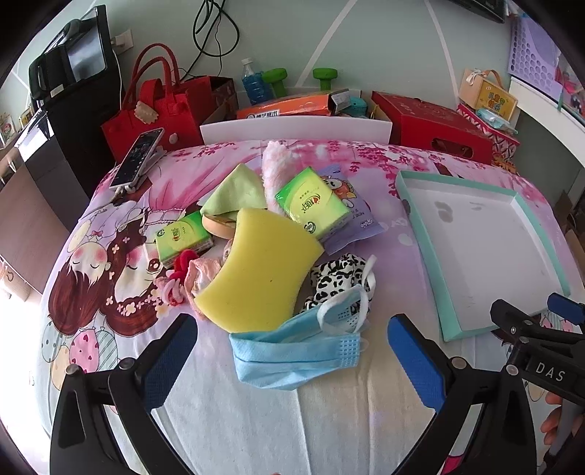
Q: gripper aperture needed for the yellow sponge?
A: Around 5.9 cm.
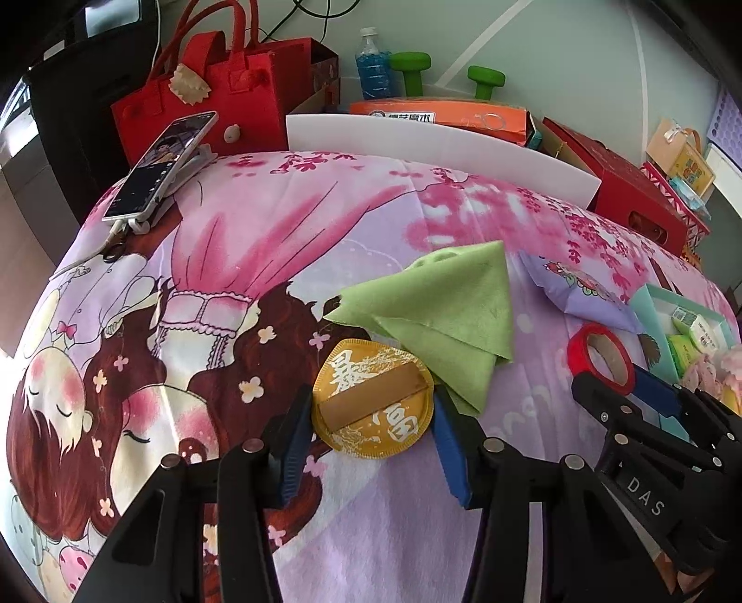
Q: gripper aperture needed for the round yellow puff at (387,432)?
A: Around 4.9 cm.
